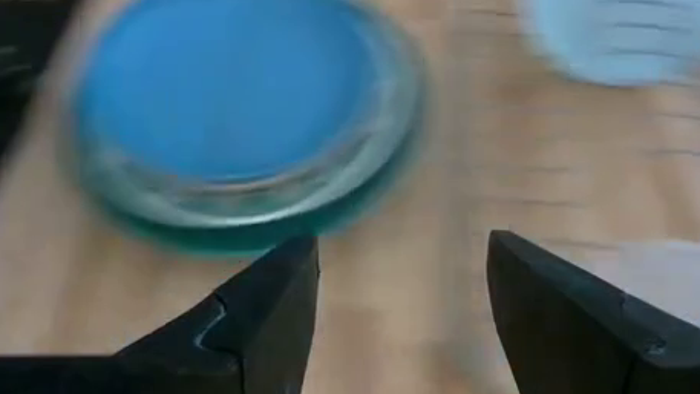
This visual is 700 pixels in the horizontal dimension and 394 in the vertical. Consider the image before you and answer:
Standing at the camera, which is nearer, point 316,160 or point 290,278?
point 290,278

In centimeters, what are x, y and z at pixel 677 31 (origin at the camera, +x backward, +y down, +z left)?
(-36.5, -12.8, -25.4)

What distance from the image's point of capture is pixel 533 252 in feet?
0.298

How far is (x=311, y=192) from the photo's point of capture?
311 millimetres

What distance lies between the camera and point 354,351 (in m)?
0.303

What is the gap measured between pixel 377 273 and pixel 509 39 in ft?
0.823

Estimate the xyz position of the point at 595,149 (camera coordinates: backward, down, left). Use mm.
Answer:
(-374, -36, -189)

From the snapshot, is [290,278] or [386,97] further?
[386,97]

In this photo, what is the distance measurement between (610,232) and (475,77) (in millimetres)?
162

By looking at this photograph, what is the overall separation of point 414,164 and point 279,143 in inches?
4.13

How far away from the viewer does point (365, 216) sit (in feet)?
1.137

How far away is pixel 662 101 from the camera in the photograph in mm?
396

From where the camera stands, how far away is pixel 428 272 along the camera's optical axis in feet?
1.072

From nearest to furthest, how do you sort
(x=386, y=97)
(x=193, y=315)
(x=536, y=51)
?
(x=193, y=315) → (x=386, y=97) → (x=536, y=51)

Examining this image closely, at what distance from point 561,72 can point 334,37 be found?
20.1cm

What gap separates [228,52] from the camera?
1.170 ft

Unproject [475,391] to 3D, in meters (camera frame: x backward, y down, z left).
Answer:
(-0.291, 0.112, -0.073)

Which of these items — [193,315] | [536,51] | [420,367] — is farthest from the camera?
[536,51]

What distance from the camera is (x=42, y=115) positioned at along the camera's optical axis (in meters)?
0.391

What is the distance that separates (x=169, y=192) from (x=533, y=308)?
0.264m

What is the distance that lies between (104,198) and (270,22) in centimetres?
16.9

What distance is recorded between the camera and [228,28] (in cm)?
36.4

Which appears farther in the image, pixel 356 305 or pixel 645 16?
pixel 645 16
